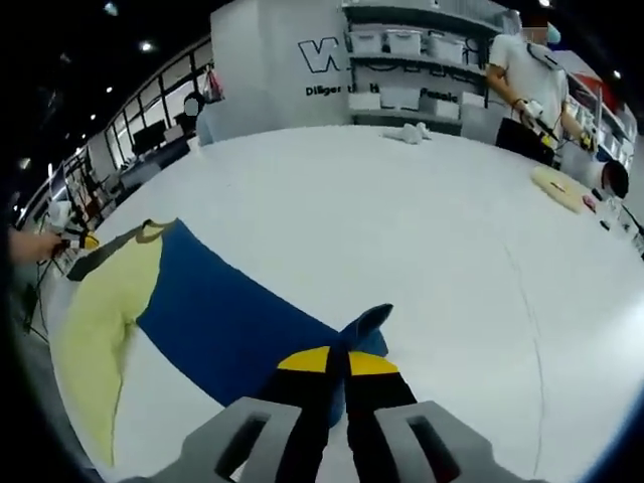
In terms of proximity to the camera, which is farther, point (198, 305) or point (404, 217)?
point (404, 217)

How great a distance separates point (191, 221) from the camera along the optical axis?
0.317m

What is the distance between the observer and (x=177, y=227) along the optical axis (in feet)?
0.986

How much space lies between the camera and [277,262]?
0.231 m

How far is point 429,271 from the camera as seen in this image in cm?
20.5

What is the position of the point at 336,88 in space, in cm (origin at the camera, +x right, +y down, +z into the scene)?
(3.6, -185.3, 187.1)

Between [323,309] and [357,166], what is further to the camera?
[357,166]

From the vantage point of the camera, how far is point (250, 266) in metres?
0.229

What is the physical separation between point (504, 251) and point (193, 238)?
1.448ft

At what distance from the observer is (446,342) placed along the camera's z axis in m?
0.149

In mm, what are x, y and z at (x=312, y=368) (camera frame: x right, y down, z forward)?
(-10, 53, 87)

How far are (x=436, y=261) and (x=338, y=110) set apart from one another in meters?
2.469

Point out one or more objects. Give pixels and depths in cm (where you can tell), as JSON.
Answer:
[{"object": "yellow panel", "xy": [106, 307]}, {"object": "blue cloth", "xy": [226, 317], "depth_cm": 17.9}]

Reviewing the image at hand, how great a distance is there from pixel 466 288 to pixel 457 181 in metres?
0.270

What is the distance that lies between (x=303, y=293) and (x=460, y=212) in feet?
0.836

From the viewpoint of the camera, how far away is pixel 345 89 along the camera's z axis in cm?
184.1

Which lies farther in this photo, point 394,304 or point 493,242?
point 493,242

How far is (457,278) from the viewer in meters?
0.195
